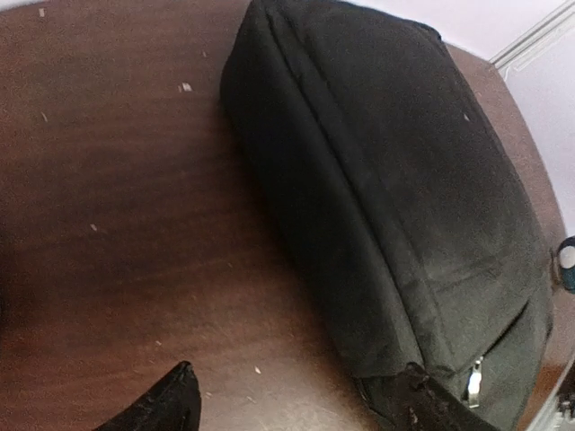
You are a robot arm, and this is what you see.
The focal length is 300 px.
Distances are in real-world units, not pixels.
> Between the spot at (412, 338) and the spot at (115, 252), what's the distance?
Approximately 19.2 centimeters.
> Let me know the depth of the spot at (265, 159).
Approximately 19.4 centimeters.
> Guess how far the spot at (324, 13) is from the lens.
Approximately 17.0 centimeters.
